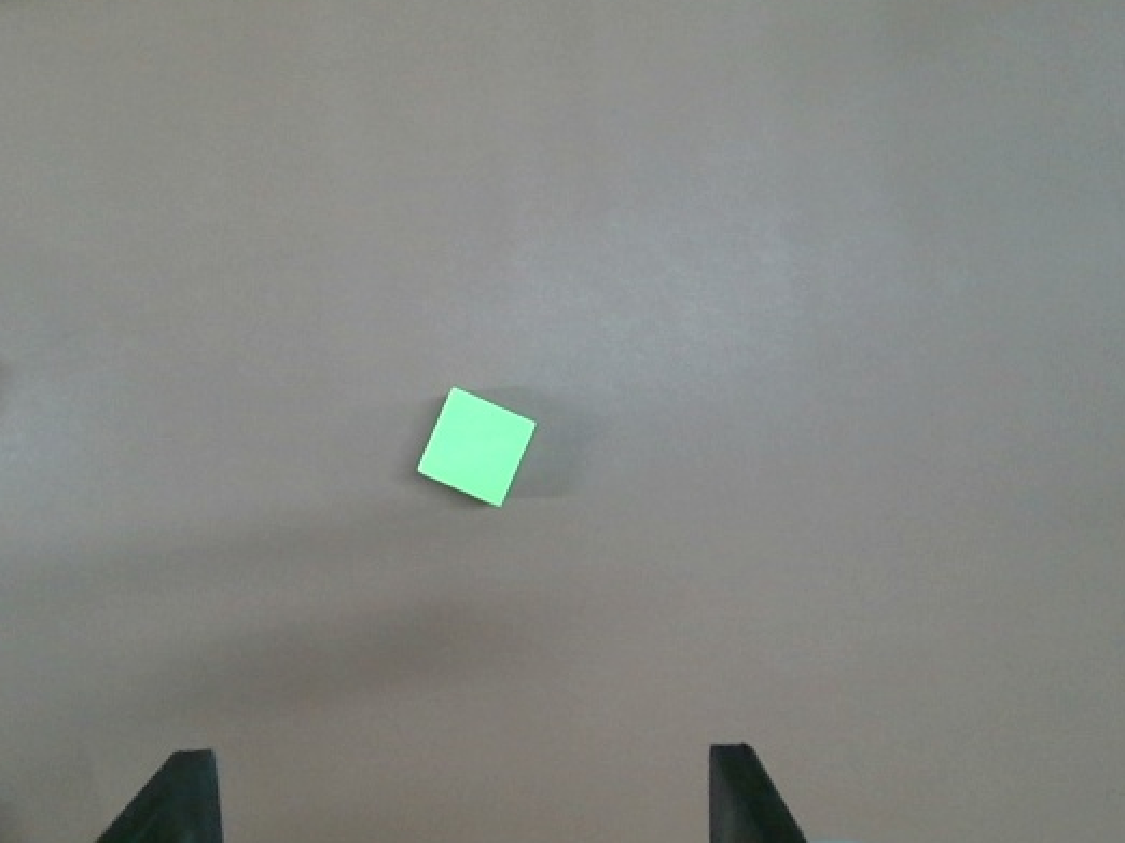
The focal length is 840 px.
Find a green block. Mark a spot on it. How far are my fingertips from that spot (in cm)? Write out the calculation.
Where the fingertips would meet: pixel (467, 757), depth ≈ 16.4 cm
Green block: pixel (477, 449), depth ≈ 54.7 cm
Ahead = object depth - fingertip depth = 54.7 - 16.4 = 38.3 cm
Right of the fingertips ≈ -1.9 cm
Down from the fingertips ≈ -6.3 cm
Distance = √(ahead² + right² + down²) = √(38.3² + (-1.9)² + (-6.3)²) = 38.9 cm
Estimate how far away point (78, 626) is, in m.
0.614
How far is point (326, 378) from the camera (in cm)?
60.1
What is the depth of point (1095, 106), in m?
0.584
